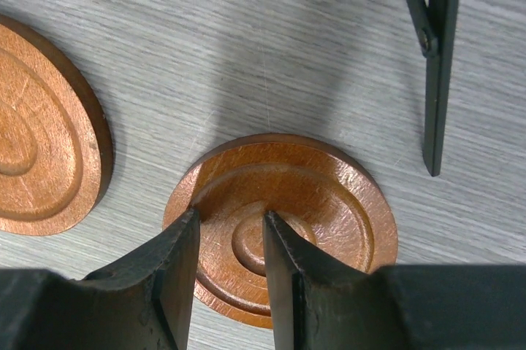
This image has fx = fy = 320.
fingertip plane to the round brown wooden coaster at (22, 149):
2.5 centimetres
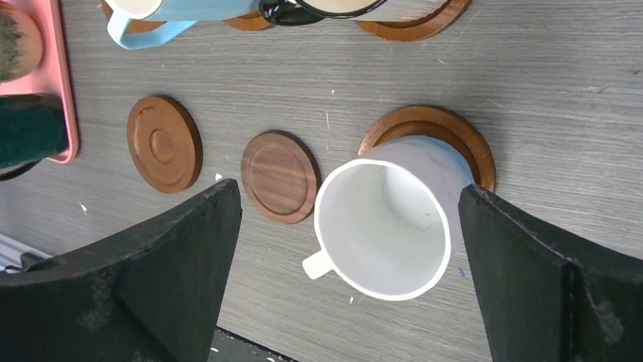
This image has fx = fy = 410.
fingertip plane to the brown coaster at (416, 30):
16.5 centimetres
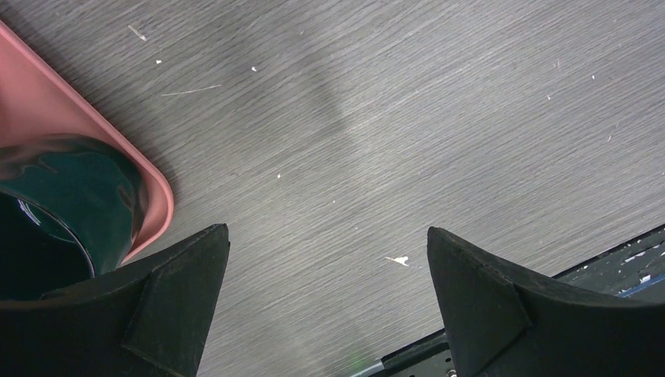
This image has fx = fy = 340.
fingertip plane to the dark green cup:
2.1 centimetres
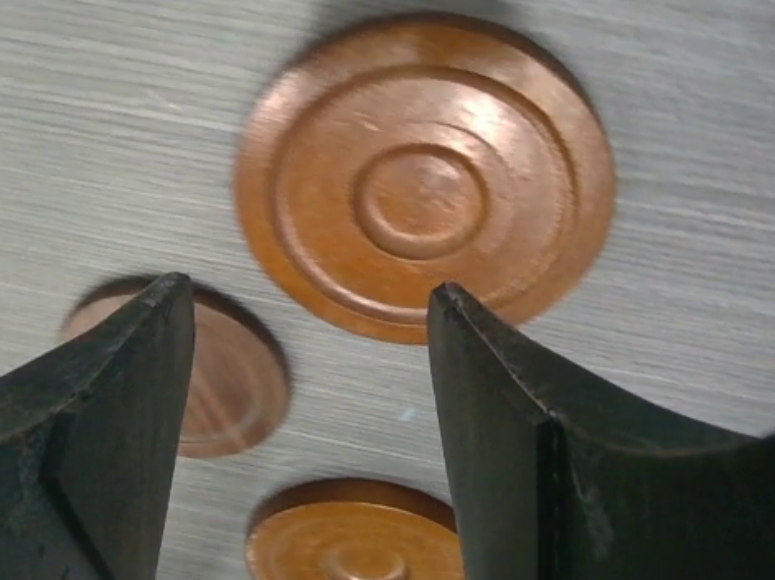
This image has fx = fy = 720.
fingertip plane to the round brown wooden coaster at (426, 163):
5.7 centimetres
